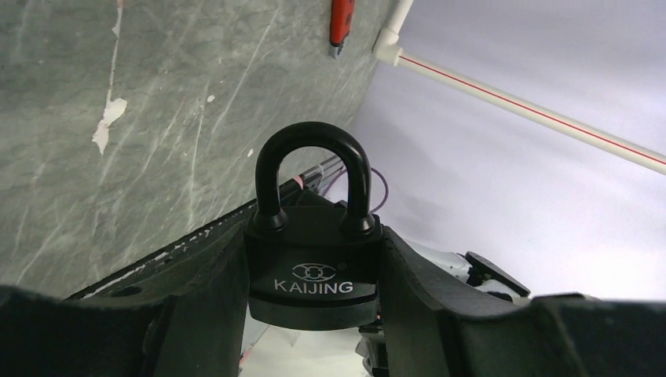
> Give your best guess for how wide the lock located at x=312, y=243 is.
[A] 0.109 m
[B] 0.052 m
B
